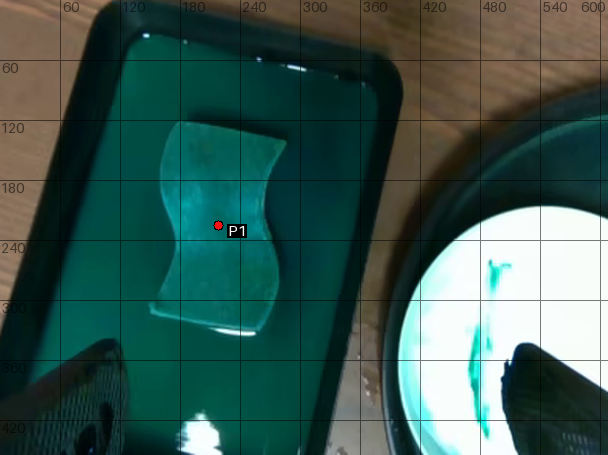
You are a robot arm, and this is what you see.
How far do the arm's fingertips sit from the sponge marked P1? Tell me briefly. roughly 0.205 m
